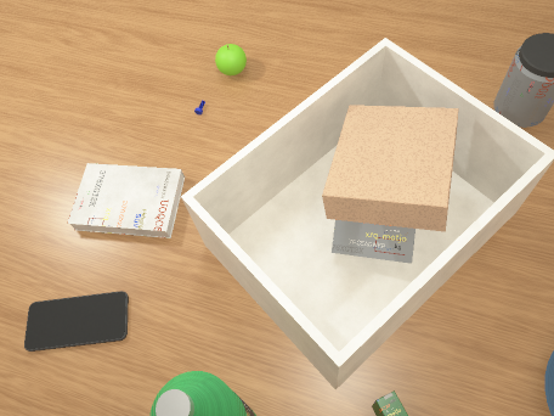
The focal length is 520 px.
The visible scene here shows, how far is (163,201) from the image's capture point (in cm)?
86.2

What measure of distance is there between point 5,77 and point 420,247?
0.892 meters

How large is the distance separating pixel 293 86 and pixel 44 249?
0.535 m

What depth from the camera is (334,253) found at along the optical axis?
82.3 centimetres

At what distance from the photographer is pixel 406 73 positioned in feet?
2.621

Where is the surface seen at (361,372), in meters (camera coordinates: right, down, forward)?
(0.119, 0.232, 0.742)

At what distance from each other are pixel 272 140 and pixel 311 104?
79mm

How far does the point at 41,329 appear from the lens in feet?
2.614

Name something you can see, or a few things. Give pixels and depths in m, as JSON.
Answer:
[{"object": "book", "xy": [128, 200], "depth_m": 0.868}, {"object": "box", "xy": [393, 167], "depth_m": 0.690}]

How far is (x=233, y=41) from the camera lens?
3.456 feet

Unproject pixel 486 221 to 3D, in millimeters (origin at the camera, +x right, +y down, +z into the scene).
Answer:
(258, 17, 649)

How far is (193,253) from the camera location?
845mm

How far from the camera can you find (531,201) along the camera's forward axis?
0.842 meters

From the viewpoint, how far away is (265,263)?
82.4 cm
